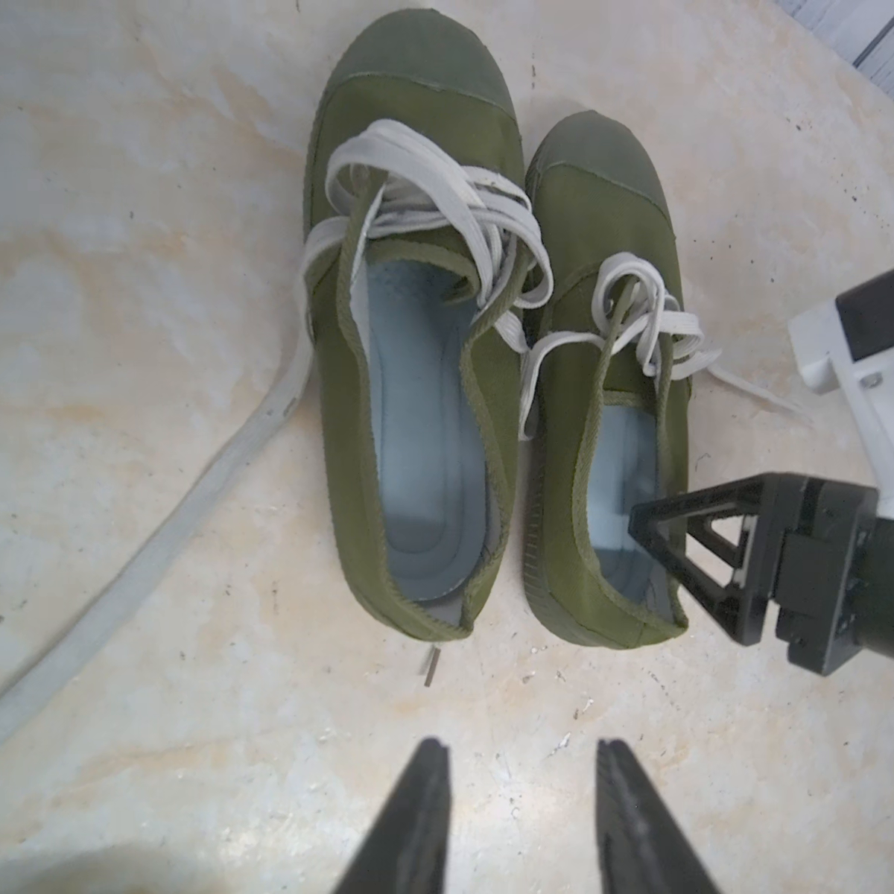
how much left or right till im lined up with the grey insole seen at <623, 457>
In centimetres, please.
5.9 centimetres right or so.
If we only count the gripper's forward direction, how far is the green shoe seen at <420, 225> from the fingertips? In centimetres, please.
I'd say 13.2 centimetres.
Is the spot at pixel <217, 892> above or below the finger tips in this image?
In the image, the spot at pixel <217, 892> is below the finger tips.
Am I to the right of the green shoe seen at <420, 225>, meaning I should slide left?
Yes.
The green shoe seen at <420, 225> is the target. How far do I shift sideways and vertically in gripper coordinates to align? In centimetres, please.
Go 3.1 centimetres left and 8.1 centimetres up.
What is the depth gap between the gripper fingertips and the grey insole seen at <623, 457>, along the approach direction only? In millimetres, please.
Looks like 169 millimetres.
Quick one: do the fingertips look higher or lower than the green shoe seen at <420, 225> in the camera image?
In the camera image, the fingertips appear lower than the green shoe seen at <420, 225>.
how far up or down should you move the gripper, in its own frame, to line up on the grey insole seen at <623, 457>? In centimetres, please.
You'd move 2.1 centimetres down.
